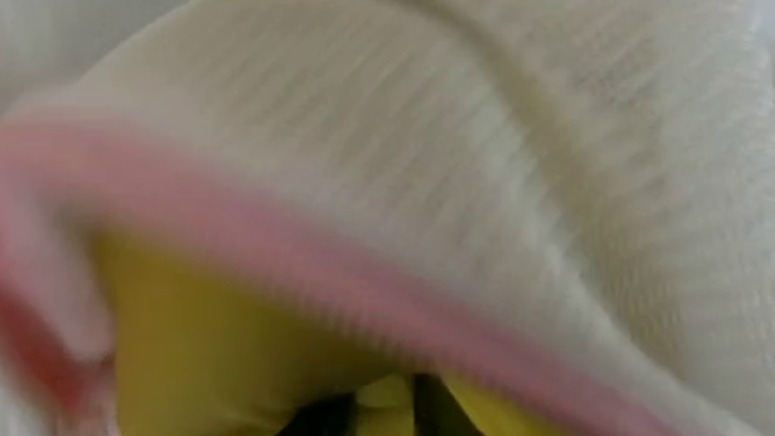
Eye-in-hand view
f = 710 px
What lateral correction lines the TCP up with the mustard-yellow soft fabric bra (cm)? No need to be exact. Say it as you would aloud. left by three centimetres
